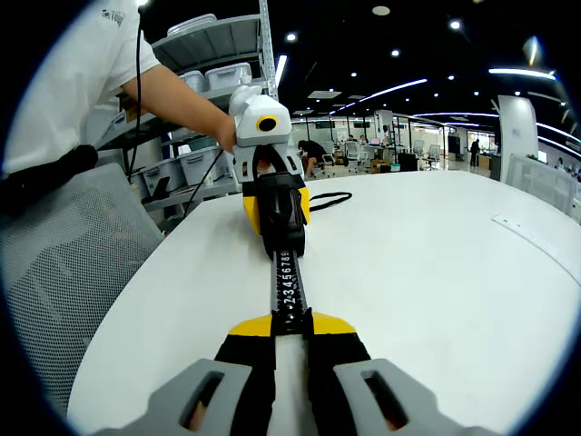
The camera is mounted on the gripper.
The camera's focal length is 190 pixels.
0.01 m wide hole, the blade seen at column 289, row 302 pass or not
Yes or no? no
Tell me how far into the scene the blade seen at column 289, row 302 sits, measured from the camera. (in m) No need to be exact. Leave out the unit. 0.13
